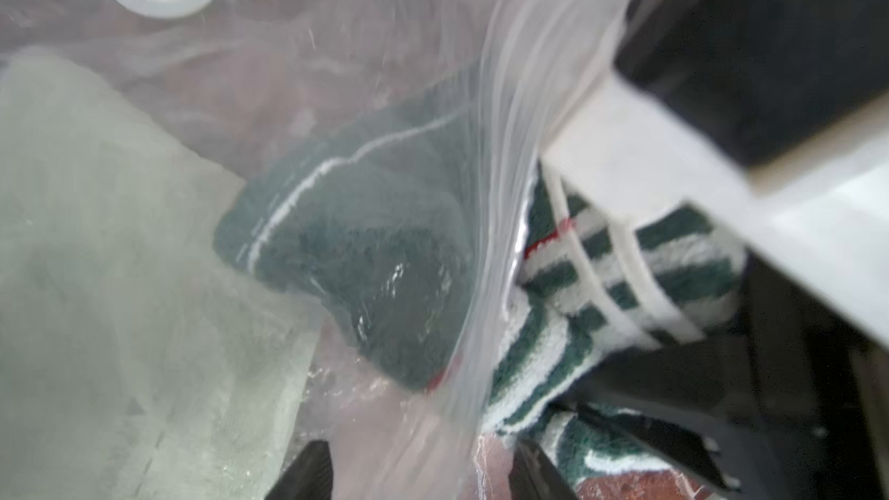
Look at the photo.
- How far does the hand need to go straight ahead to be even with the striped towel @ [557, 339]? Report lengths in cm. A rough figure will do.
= 3
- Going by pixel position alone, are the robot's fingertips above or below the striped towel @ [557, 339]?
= below
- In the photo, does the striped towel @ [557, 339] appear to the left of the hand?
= no
